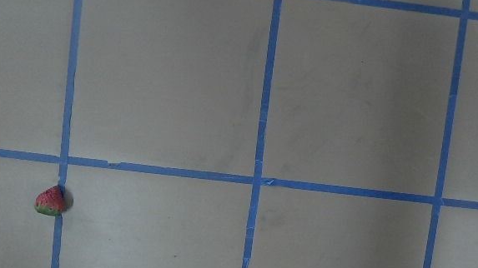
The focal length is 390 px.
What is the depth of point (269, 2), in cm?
47.5
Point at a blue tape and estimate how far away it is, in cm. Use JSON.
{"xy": [460, 42], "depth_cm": 48.5}
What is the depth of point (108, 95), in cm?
47.8
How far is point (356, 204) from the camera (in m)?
0.498
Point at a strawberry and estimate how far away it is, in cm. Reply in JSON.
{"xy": [49, 201], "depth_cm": 46.0}
